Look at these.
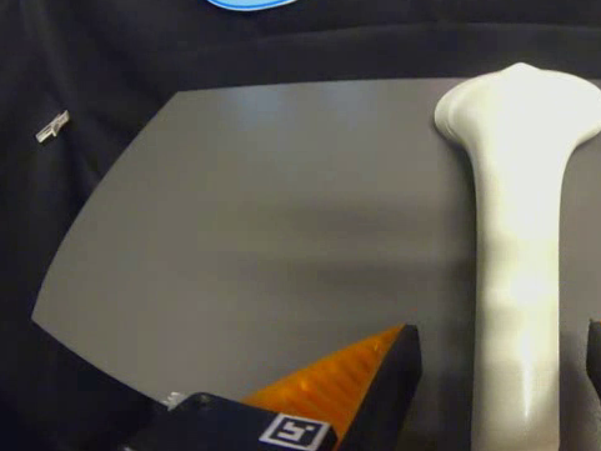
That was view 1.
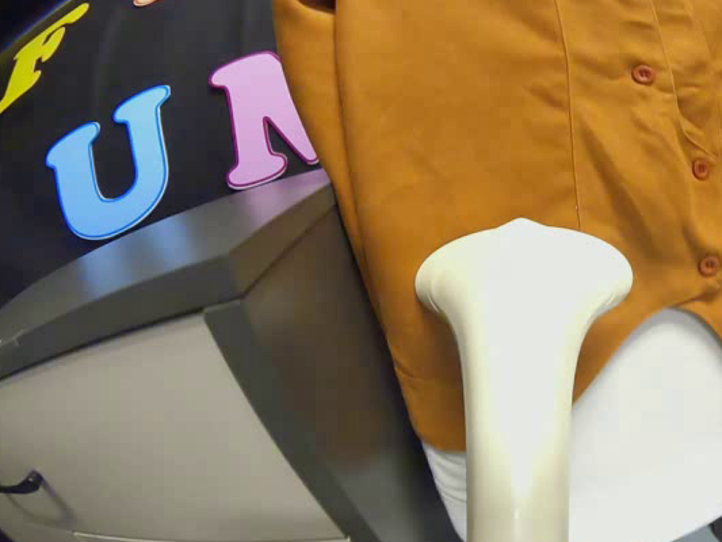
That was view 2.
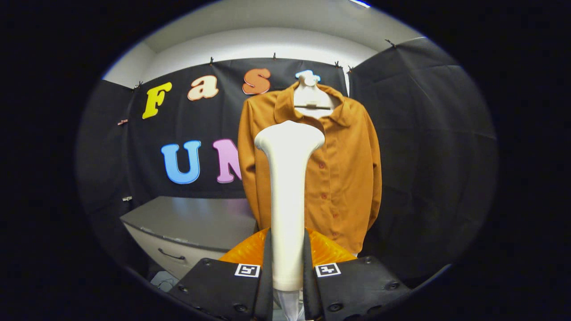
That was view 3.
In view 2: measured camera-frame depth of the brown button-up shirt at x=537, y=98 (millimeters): 254
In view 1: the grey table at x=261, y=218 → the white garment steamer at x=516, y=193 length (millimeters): 160
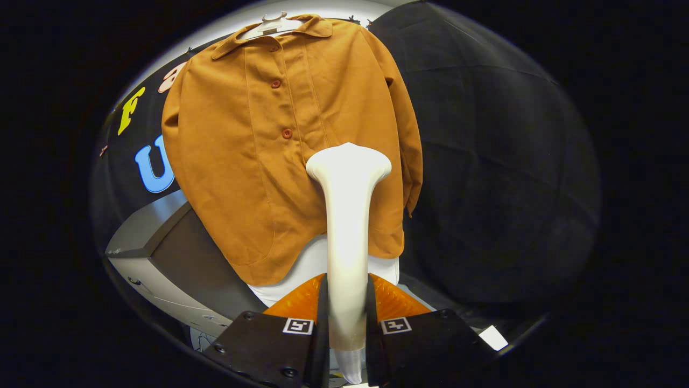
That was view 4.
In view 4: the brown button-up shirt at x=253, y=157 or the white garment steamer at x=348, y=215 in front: white garment steamer
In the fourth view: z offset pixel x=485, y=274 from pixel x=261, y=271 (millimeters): 243
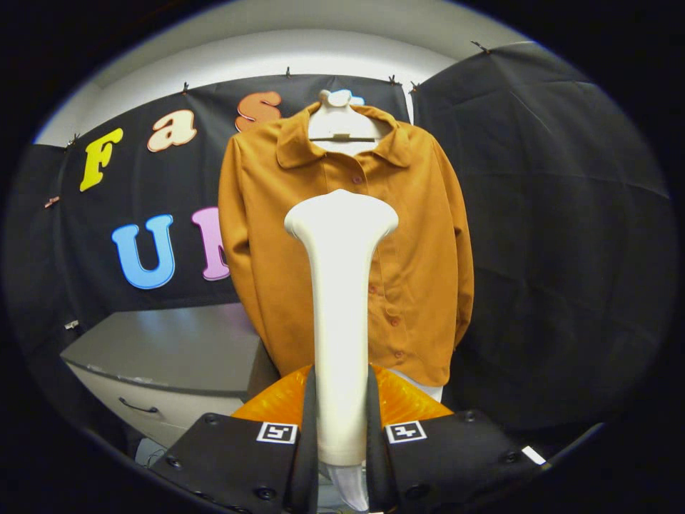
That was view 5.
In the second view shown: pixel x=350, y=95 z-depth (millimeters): 266
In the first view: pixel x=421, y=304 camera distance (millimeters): 193
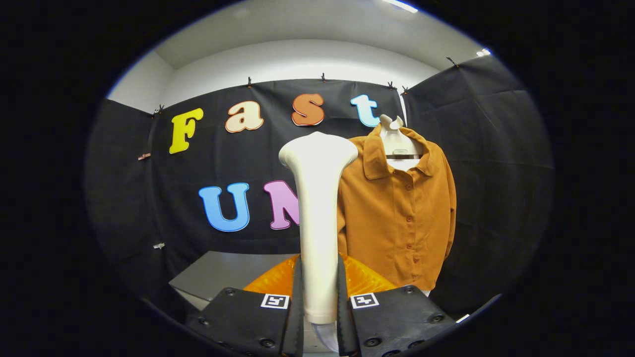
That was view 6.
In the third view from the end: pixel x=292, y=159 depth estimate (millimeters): 250
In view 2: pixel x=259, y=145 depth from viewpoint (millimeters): 838
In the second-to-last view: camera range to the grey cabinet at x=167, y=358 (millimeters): 265
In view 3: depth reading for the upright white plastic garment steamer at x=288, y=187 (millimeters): 133
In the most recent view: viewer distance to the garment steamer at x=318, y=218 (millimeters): 130
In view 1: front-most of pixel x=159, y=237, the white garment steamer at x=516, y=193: white garment steamer at x=516, y=193
